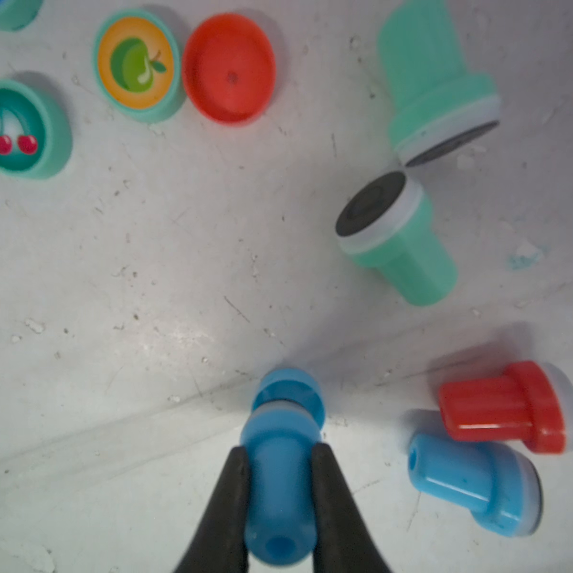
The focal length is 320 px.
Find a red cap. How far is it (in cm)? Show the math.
Location: (228, 60)
Opposite edges: (182, 69), (275, 69)
Span in the image = 275 − 182 = 93 px
True span ≈ 2.7 cm
Depth = focal length × true span ÷ span in the image = 320 × 2.7 ÷ 93 = 9.3 cm
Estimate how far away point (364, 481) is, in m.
0.129
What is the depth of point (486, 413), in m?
0.103
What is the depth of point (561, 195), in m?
0.102
